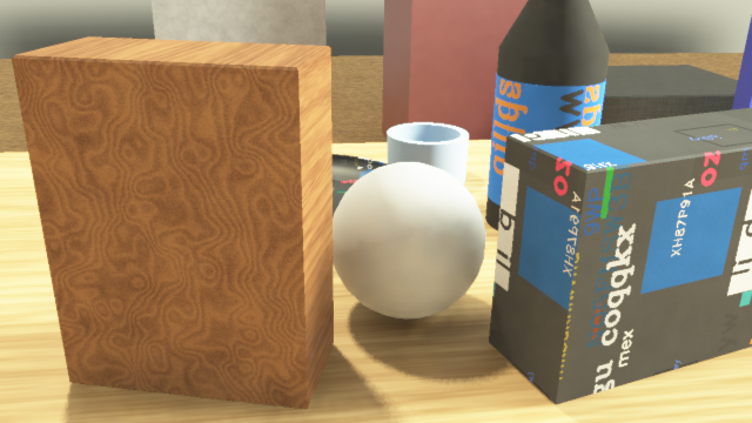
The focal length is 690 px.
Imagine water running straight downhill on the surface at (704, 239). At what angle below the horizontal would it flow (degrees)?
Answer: 90
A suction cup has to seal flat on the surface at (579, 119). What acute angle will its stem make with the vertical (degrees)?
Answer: 90
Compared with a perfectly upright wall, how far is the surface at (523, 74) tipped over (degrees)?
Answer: 0
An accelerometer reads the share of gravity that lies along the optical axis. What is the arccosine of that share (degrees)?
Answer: 68
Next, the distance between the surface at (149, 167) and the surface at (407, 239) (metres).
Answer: 0.095
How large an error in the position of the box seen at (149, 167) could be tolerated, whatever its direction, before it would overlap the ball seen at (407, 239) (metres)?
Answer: 0.009
